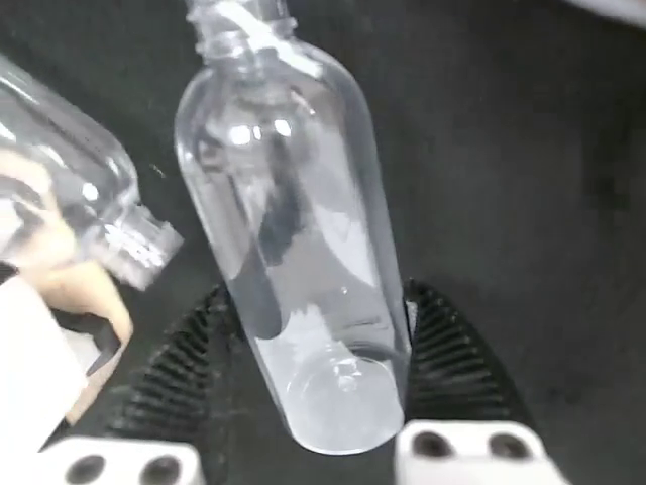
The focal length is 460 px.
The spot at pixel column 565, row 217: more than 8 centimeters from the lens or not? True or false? true
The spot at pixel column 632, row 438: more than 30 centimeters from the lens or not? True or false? false
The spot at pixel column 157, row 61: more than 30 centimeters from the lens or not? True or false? false
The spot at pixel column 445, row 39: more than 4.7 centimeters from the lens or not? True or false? true
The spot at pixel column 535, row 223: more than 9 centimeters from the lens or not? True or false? true
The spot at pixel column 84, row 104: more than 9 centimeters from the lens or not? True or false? true
